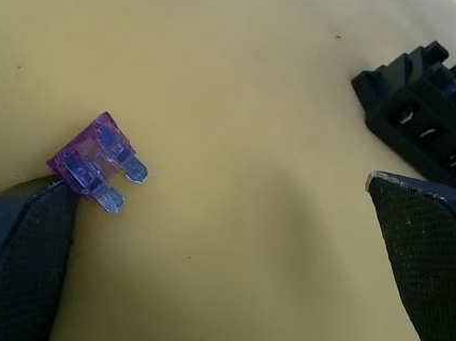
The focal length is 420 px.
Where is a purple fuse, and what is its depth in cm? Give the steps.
Pixel: (94, 159)
Endpoints: (75, 192), (130, 144)
Size in pixels = √((130 - 75)² + (192 - 144)²) = 73 px
Real size ≈ 1.7 cm
Depth = focal length · real size / size in pixels = 420 · 1.7 / 73 = 9.8 cm
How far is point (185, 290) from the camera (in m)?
0.095
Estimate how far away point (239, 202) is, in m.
0.116
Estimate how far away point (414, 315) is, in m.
0.081
